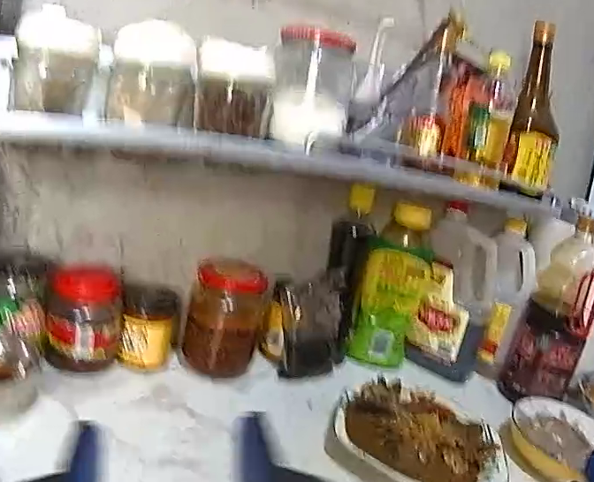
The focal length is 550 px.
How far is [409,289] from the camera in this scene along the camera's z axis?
76.8 cm

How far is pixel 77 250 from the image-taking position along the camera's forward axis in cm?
60.2

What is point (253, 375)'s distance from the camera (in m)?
0.680

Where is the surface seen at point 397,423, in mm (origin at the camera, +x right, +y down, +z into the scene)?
(117, 195, 572)

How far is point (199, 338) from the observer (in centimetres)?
63.8

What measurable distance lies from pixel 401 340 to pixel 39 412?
0.520 meters

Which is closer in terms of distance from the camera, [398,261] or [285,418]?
[285,418]

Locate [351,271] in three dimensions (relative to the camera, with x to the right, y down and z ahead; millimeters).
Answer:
(75, 40, 745)

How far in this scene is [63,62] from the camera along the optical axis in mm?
440

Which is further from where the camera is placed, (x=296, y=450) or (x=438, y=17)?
(x=438, y=17)

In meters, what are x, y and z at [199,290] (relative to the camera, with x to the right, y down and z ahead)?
(-0.114, 0.059, 0.631)

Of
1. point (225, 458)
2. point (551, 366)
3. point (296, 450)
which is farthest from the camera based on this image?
point (551, 366)

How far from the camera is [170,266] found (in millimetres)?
667

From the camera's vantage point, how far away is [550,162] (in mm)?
762

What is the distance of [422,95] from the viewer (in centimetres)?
67.6

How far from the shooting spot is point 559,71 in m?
0.909

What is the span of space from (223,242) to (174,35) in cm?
28.9

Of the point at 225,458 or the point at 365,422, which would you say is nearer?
the point at 225,458

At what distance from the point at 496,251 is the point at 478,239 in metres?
0.032

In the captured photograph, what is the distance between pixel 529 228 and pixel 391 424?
465mm

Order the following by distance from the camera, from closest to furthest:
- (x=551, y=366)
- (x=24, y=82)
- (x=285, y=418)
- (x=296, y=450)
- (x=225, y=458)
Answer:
(x=24, y=82) → (x=225, y=458) → (x=296, y=450) → (x=285, y=418) → (x=551, y=366)

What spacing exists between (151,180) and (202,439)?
0.991 feet

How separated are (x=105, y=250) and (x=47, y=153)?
0.138 metres
